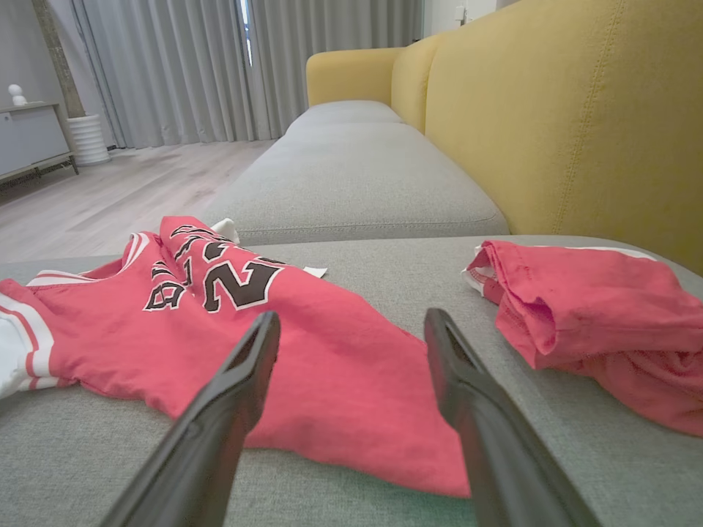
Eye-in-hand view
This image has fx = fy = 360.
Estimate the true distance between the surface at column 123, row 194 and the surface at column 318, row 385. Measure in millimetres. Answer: 2330 mm
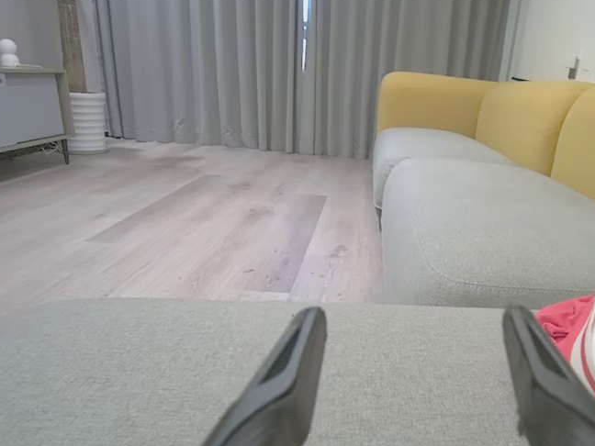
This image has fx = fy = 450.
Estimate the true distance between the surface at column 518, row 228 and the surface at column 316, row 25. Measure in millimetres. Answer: 3118 mm
